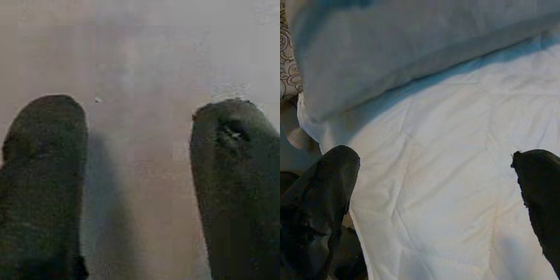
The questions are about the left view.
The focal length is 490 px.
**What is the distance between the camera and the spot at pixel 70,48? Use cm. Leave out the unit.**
14.1

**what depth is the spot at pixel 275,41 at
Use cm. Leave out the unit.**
14.3

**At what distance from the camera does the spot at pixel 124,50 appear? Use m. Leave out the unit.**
0.138

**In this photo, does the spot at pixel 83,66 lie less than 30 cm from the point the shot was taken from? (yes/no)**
yes

